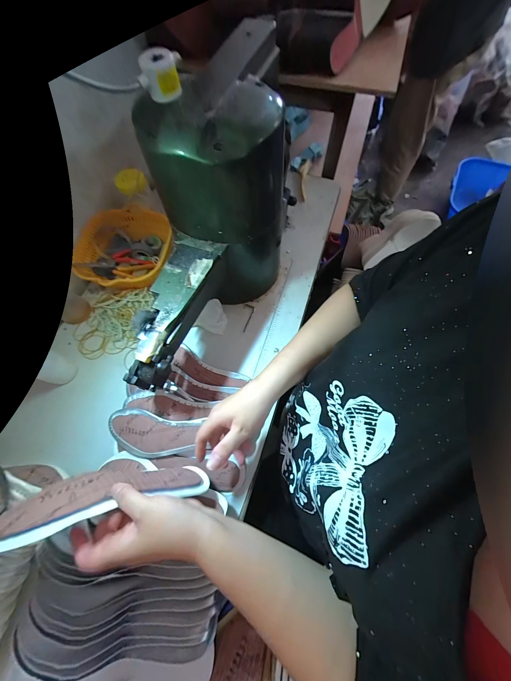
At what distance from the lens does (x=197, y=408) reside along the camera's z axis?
42.3 cm

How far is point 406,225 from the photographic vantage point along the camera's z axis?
2.514ft

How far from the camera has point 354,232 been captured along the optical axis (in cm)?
103.2

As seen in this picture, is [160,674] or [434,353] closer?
[434,353]

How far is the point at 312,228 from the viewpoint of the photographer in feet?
2.15

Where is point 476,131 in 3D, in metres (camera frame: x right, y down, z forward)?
(1.309, -1.241, 1.427)

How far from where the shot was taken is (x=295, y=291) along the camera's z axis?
57.6cm

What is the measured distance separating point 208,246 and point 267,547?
1.379ft

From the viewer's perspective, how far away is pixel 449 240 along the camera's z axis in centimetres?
20.7

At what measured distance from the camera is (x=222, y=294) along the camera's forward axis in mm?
513

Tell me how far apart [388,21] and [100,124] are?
653 millimetres

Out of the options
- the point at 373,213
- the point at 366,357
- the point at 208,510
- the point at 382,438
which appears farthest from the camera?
the point at 373,213

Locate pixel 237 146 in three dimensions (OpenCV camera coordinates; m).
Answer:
(-0.022, -0.231, 0.286)

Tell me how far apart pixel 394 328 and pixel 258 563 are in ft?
0.92

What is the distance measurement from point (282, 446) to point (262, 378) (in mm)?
140

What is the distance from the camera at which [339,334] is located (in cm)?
32.7

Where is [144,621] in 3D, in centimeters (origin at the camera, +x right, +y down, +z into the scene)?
(-14.7, 37.2, 31.8)

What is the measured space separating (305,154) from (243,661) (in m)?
1.46

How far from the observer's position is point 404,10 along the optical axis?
50.2 centimetres

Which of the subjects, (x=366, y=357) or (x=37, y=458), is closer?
(x=366, y=357)

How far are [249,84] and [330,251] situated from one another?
1.13 meters

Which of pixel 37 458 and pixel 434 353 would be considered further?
pixel 37 458

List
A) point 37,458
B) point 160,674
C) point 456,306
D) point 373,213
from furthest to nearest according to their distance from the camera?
point 373,213
point 37,458
point 160,674
point 456,306
